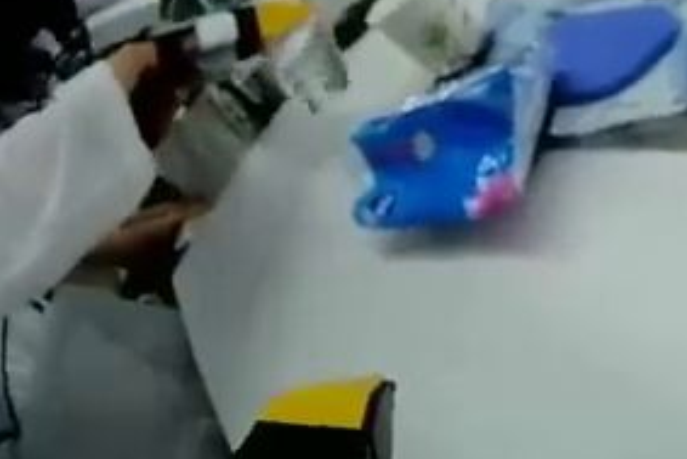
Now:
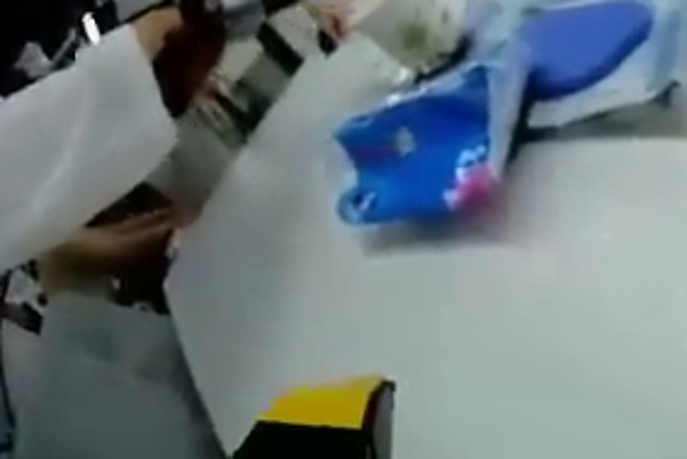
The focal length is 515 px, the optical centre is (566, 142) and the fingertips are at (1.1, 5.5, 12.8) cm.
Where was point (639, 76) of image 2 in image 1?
[667, 87]
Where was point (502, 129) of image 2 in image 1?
[526, 137]
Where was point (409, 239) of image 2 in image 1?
[426, 244]
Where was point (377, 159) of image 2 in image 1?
[395, 162]
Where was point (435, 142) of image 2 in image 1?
[455, 147]
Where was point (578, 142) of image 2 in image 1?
[603, 151]
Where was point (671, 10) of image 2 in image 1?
out of view
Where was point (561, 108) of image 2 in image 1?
[585, 116]
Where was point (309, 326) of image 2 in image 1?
[322, 329]
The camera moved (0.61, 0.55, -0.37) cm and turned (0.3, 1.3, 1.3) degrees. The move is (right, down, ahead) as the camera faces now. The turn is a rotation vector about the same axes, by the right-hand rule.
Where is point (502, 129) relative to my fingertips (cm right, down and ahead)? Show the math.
Match in image 1: (526, 137)
Lens distortion: small
Corrected for the turn = (526, 137) rotated by (-0.3, -1.3, -1.3) degrees = (514, 141)
Disparity in x = 514 - 502 = 12 px
Pixels from centre = 514 - 566 = -52 px
Depth = (focal length * move right - pixels from centre * move ahead) / disparity = (515 * 0.61 - (-52) * (-0.37)) / 12 = (314.15 - 19.24) / 12 = 294.91 / 12 = 24.6 cm
Right of the camera = (x - centre x) * depth / focal length = (502 - 566) * 24.6 / 515 = -3.1 cm
Down from the camera = (y - centre y) * depth / focal length = (129 - 142) * 24.6 / 515 = -0.6 cm
Offset = (right, down, depth) - fingertips = (-3.1, -0.6, 24.6) - (1.1, 5.5, 12.8) = (-4.2, -6.1, 11.8) cm
Between the fingers? no
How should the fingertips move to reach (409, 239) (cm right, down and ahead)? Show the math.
Match in image 1: (426, 244)
Lens distortion: too large to triangulate
Estimated depth ~ 29.4 cm
Right of the camera ~ -9.4 cm
Down from the camera ~ 5.8 cm
Offset = (right, down, depth) - fingertips = (-9.4, 5.8, 29.4) - (1.1, 5.5, 12.8) = (-10.5, 0.3, 16.6) cm
Between the fingers? no
